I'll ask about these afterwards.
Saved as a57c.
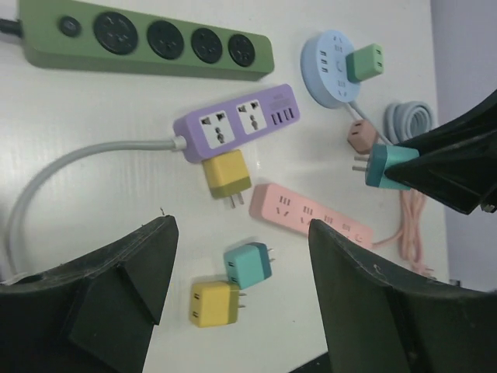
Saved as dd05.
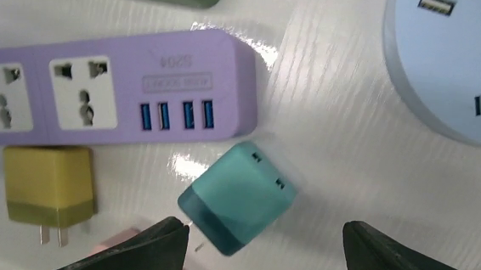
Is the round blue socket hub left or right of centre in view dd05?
right
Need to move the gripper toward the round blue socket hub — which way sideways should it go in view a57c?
right
